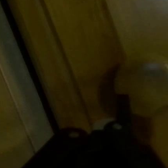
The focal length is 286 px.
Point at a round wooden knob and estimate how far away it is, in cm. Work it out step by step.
Location: (149, 82)
Edges: (134, 62), (161, 108)
Apparent size = √((161 - 134)² + (108 - 62)²) = 53 px
Actual size ≈ 3.3 cm
Depth = focal length × actual size / apparent size = 286 × 3.3 / 53 = 17.8 cm
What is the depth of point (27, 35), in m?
0.265
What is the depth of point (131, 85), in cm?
17.8
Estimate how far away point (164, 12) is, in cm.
18.2
